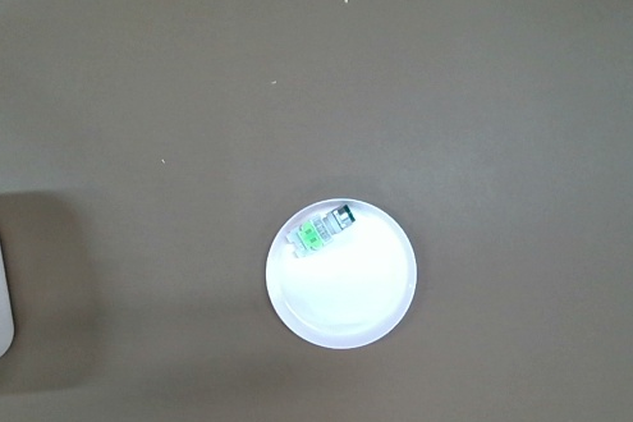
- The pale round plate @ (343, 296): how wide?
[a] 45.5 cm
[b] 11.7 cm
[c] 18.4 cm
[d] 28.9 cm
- [c]
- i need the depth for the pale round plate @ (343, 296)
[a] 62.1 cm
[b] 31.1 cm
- [a]
